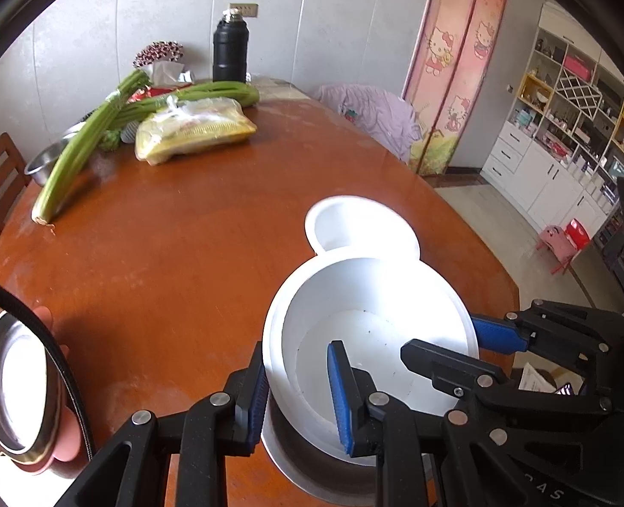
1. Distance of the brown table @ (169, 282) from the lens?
23.0 centimeters
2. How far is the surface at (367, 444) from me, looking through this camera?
6.0 centimeters
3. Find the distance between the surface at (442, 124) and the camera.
172.3 centimeters
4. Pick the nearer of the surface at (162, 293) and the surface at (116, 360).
The surface at (116, 360)
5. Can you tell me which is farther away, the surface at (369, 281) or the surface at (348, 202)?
The surface at (348, 202)
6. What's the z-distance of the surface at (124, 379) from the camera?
15.8 centimeters
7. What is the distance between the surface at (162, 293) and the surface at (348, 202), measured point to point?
20.6 centimeters
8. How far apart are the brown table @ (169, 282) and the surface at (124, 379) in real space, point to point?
10.6 centimeters
